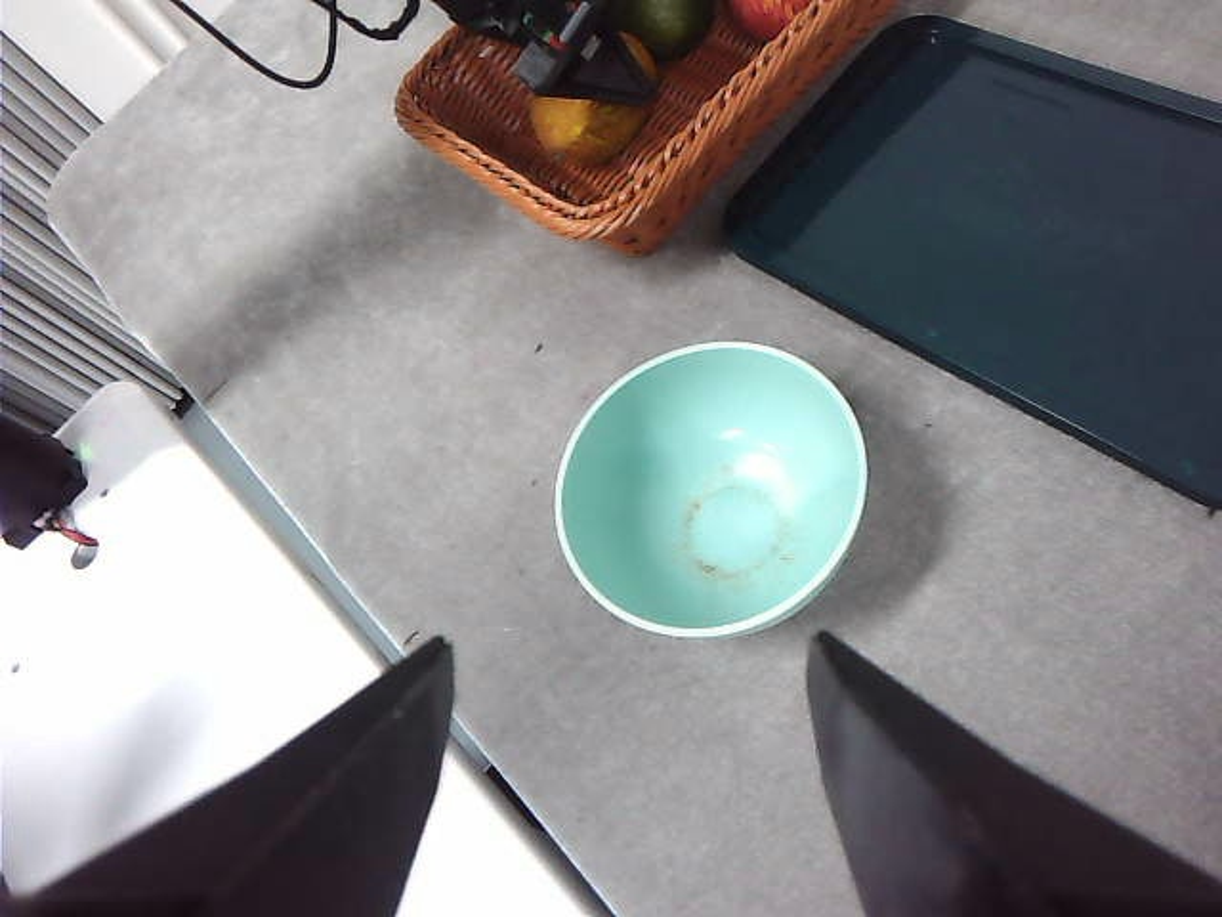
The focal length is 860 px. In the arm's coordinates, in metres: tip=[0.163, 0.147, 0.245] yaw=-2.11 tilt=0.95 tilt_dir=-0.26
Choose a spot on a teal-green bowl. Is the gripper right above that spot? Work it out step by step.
Teal-green bowl: pixel (711, 488)
Spot straight below the gripper: (851, 838)
Offset right in the picture ~ -0.042 m
Offset up in the picture ~ 0.143 m
Picture right, in the arm's axes = (cos(yaw), sin(yaw)) = (cos(-2.11), sin(-2.11)) = (-0.513, -0.858)
Picture up, in the arm's axes = (-sin(yaw), cos(yaw)) = (0.858, -0.513)
Move = offset right * picture right + offset up * picture up = -0.042 * (-0.513, -0.858) + 0.143 * (0.858, -0.513) = (0.144, -0.037) m
Target = tip + move = (0.163, 0.147) + (0.144, -0.037) = (0.307, 0.110) m
Distance to move = sqrt(0.144**2 + (-0.037)**2) = 0.149 m
Lined up (within 0.02 m)? 0.149 >= 0.02, so no
